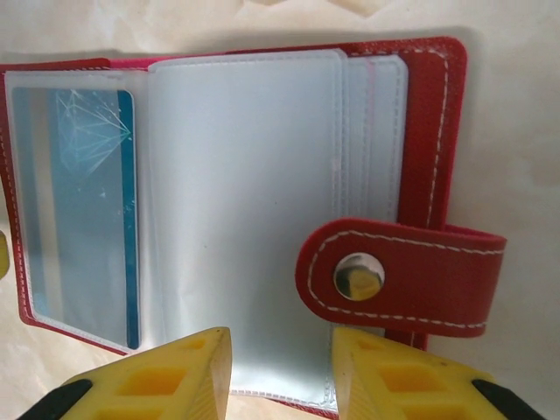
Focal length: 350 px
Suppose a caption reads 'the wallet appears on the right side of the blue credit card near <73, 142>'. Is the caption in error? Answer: No
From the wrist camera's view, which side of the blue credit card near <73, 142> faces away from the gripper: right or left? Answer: Left
